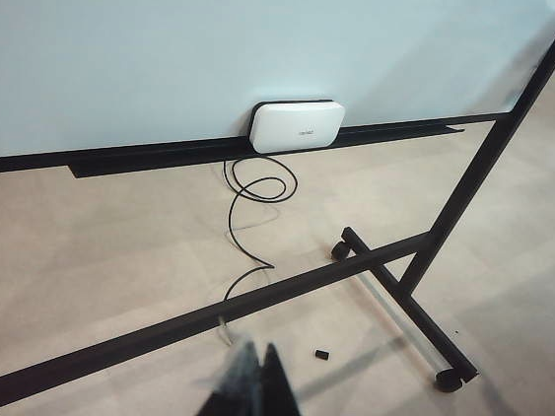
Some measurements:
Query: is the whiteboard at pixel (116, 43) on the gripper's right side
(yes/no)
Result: No.
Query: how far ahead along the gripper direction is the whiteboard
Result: 34.3cm.
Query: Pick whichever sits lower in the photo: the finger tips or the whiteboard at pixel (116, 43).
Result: The finger tips.
